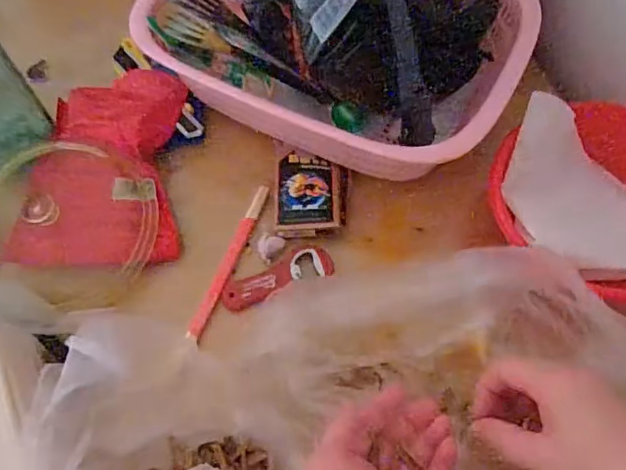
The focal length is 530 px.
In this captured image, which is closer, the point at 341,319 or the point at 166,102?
the point at 341,319

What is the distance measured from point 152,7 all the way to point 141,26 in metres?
0.019

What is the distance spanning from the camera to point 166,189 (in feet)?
1.637

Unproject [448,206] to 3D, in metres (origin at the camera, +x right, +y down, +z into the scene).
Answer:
(0.114, -0.024, 0.447)

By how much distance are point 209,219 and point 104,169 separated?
106mm

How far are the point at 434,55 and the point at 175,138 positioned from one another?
0.817 ft

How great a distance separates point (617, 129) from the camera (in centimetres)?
49.5

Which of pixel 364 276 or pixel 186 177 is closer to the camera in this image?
pixel 364 276

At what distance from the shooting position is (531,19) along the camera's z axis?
46.3cm

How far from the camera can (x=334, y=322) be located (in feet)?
1.452

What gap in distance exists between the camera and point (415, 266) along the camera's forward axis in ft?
1.466

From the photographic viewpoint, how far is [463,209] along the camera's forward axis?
0.440m

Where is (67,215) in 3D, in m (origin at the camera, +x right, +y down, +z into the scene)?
(-0.210, -0.016, 0.454)

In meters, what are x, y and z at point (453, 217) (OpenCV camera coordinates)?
(0.117, -0.014, 0.443)

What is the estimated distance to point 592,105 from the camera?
1.663ft

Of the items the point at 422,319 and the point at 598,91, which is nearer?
the point at 422,319

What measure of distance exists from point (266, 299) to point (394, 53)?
242 millimetres

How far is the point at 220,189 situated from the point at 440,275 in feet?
0.760

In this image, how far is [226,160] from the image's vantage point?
53.5 centimetres

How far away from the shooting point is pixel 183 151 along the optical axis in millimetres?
514

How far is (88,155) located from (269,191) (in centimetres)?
16.4
